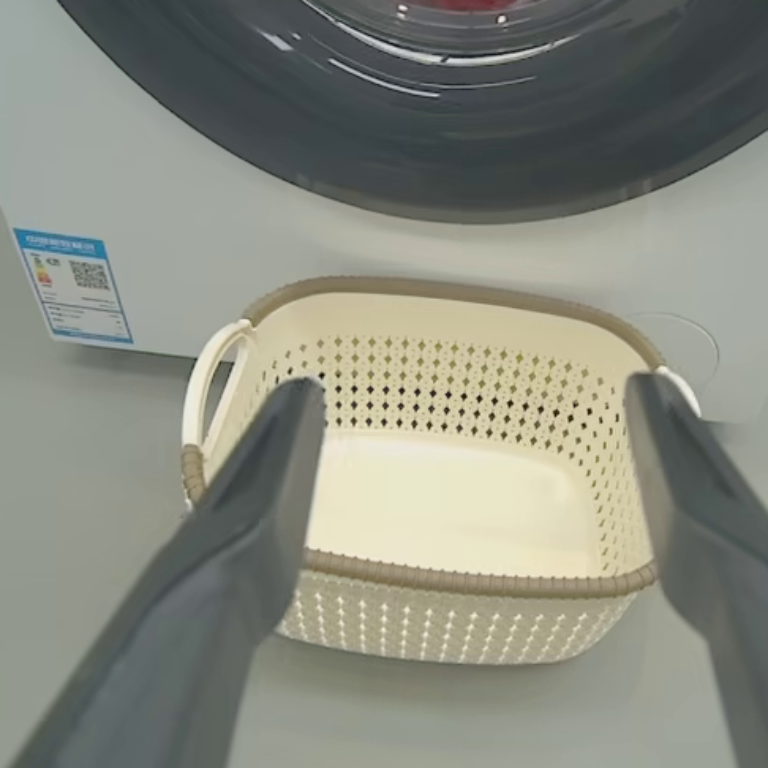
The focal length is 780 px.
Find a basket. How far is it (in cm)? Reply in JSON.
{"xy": [479, 541], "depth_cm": 54.7}
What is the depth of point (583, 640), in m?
0.431
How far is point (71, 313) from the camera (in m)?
0.579
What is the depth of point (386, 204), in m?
0.450
